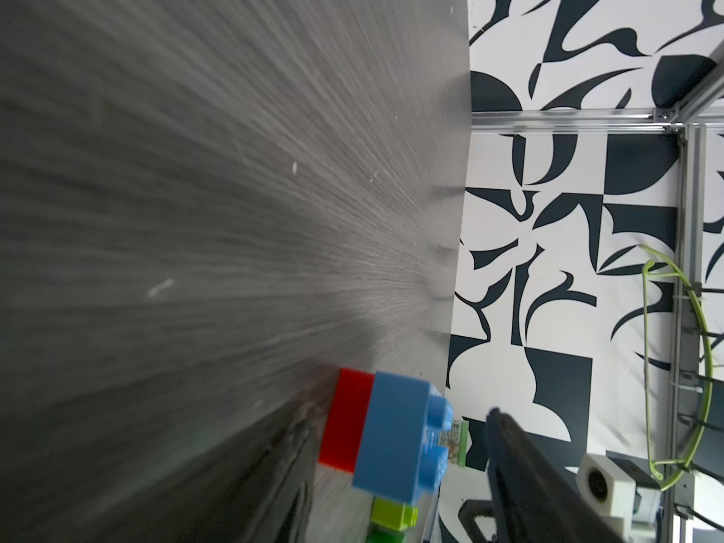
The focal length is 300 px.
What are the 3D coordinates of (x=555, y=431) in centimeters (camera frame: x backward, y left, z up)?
(-58.6, -39.6, -30.7)

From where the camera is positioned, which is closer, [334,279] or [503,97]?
[334,279]

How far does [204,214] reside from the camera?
5.8 centimetres

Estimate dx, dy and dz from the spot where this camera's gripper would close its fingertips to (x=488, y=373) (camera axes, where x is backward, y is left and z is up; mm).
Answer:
(-549, -268, -161)

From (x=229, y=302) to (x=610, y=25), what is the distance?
0.64m

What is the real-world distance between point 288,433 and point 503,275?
66.1 centimetres

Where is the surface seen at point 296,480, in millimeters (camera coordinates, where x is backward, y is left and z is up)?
(-81, 16, -49)

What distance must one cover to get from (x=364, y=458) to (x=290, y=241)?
6.8cm

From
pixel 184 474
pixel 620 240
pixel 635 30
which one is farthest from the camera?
pixel 620 240

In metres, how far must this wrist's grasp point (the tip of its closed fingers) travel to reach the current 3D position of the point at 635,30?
0.65

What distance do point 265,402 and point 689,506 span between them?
0.81m

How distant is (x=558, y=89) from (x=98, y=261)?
0.75 meters

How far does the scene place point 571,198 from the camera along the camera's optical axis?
616 mm

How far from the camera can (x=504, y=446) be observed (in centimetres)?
7.7

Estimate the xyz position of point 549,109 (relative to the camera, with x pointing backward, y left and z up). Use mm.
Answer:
(-616, -415, 336)

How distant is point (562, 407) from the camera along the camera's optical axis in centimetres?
58.5

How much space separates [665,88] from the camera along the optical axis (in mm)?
492

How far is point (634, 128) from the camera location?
56.7 cm

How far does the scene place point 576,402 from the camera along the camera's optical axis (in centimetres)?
57.6

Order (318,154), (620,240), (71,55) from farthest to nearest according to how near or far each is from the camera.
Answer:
(620,240), (318,154), (71,55)

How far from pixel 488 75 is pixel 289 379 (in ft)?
2.17

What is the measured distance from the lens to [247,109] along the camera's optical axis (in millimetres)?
63

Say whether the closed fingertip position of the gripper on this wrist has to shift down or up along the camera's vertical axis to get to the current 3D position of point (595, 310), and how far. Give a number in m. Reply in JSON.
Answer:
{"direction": "down", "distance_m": 0.029}

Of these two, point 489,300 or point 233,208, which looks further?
point 489,300

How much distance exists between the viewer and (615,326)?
563 mm

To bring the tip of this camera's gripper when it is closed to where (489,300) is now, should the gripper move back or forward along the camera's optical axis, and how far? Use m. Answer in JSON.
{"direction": "forward", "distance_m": 0.563}

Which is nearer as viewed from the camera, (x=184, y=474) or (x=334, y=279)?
(x=184, y=474)
